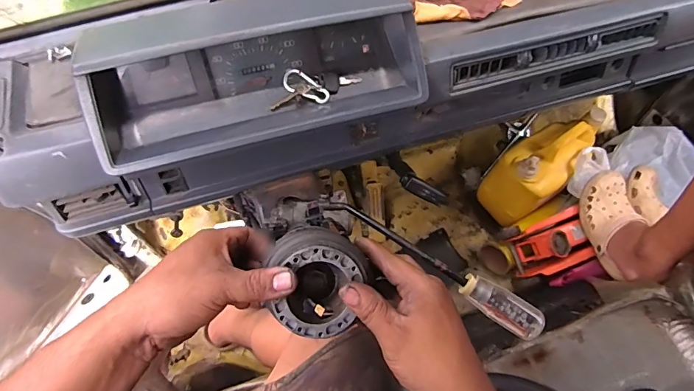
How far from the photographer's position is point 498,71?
0.553 metres

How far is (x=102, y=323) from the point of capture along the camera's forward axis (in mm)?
309

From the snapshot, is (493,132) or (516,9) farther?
(493,132)

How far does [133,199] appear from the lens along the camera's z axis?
1.813 feet

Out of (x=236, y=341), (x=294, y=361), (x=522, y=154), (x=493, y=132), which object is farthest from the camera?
(x=493, y=132)

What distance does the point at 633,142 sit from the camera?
1102mm

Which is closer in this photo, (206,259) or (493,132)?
(206,259)

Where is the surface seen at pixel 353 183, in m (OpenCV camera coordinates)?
(0.018, -0.036, 1.215)

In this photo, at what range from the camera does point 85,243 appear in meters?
0.861

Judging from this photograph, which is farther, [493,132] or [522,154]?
[493,132]

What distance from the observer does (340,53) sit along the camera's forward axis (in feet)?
1.799

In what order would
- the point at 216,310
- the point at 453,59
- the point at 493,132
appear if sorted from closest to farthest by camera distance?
the point at 216,310, the point at 453,59, the point at 493,132

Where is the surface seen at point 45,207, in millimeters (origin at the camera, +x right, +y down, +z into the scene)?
(-379, 15, 518)

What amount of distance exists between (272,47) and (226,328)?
2.145 ft

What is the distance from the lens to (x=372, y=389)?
56.7cm

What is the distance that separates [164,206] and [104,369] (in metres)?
0.294

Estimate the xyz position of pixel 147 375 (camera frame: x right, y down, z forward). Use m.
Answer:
(-0.333, 0.301, 0.690)

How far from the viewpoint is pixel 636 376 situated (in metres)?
0.610

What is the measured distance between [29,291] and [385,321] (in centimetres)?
78.6

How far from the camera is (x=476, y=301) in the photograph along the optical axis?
0.525 m

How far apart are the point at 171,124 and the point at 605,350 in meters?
0.712

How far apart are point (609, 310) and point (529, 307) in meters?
0.236

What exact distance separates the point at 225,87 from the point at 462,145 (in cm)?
93.9
